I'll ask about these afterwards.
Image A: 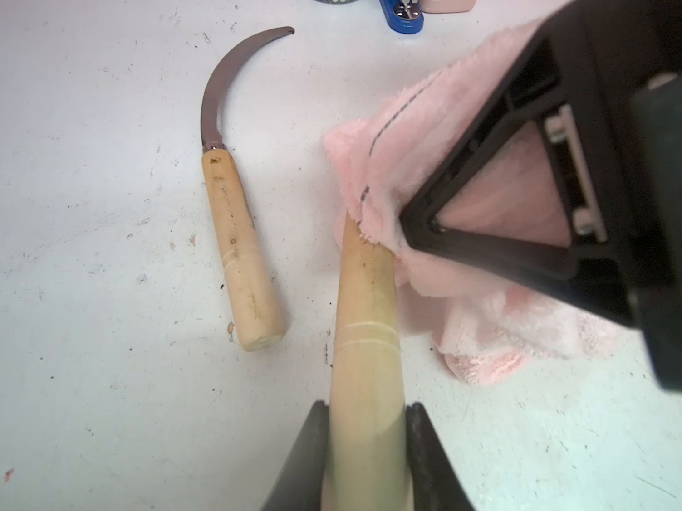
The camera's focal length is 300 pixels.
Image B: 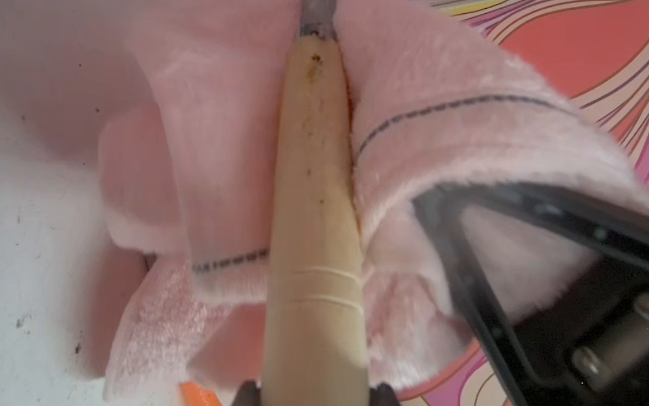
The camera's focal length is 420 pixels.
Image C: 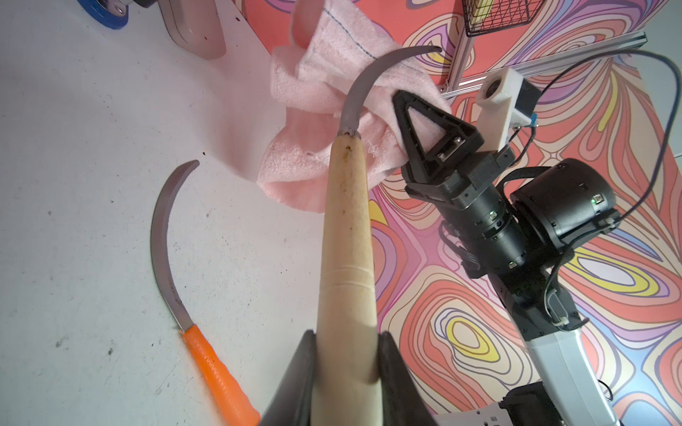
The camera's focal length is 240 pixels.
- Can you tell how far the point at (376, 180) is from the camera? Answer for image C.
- 250 mm
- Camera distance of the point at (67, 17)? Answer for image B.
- 179 mm
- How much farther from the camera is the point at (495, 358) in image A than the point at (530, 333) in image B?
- 30 mm
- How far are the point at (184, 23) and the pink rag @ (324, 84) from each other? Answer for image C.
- 178 mm
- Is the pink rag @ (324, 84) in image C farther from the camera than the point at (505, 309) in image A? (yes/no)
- Yes
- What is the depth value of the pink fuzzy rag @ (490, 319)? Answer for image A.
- 115 mm
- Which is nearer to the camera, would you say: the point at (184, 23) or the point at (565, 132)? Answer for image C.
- The point at (184, 23)
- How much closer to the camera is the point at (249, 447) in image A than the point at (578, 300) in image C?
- 472 mm
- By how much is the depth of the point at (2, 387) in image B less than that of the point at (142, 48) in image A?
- 117 mm
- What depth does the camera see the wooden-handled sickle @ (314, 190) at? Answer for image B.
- 116 mm
